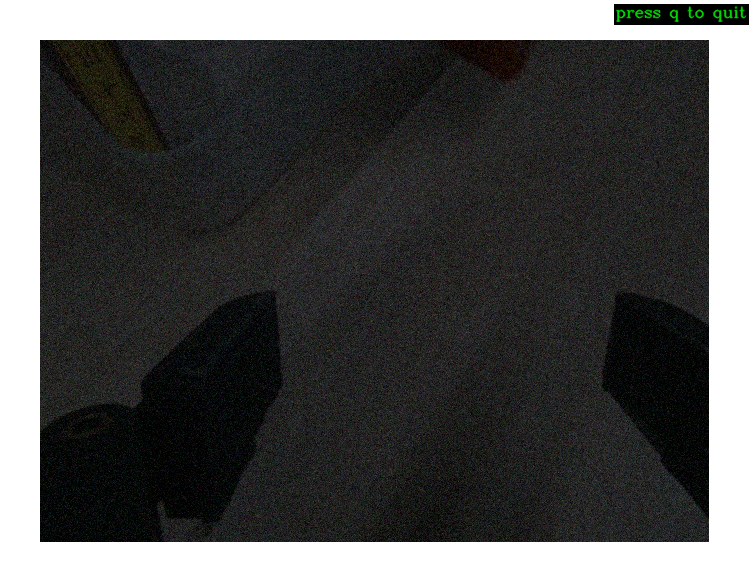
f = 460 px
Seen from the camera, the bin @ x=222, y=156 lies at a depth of 6.7 in.
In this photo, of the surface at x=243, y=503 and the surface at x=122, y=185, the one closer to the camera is the surface at x=243, y=503.
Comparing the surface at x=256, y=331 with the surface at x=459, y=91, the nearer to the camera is the surface at x=256, y=331.
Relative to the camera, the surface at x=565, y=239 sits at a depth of 7.5 in.
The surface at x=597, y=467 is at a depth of 5.6 in.
